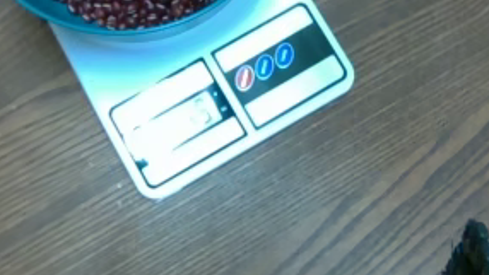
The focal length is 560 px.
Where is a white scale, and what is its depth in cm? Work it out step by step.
Pixel: (195, 93)
Edges: (99, 117), (312, 0)
Apparent size = √((312 - 99)² + (117 - 0)²) = 243 px
True size ≈ 15.2 cm
Depth = focal length × true size / apparent size = 560 × 15.2 / 243 = 35.0 cm
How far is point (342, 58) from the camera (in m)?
0.346
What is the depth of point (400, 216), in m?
0.335
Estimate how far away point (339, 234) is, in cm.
33.4
